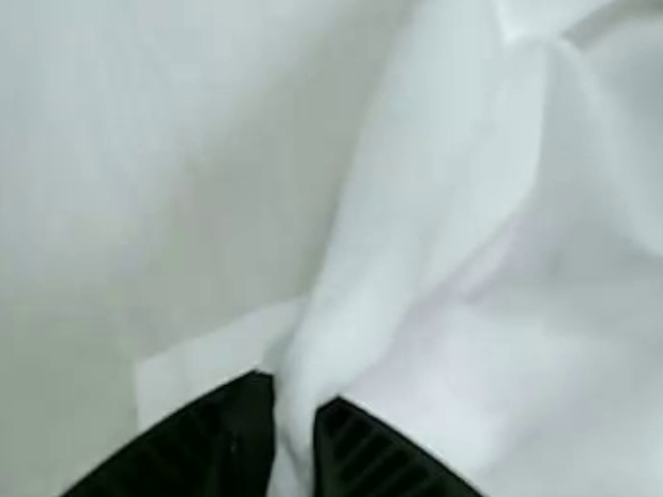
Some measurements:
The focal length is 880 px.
Give me the depth of the spot at column 413, row 119. No need to be exact. Reply in plain English.
Estimated at 17 cm.

Give me the depth of the spot at column 308, row 272. No need to be exact. Reply in plain English.
Estimated at 21 cm.

Give me the depth of the spot at column 545, row 94. No need to be exact. Reply in plain English.
Estimated at 17 cm.

Give me the depth of the spot at column 312, row 96. No need to be exact. Reply in plain English.
Estimated at 21 cm.

Give me the depth of the spot at column 26, row 4. No need to be exact. Reply in plain English.
Estimated at 23 cm.

Give me the depth of the spot at column 453, row 395. No need to be exact. Reply in plain English.
Estimated at 18 cm.

how far away is the spot at column 30, row 189 from the camera in this shot
No need to be exact. Reply in plain English.
Approximately 23 cm.

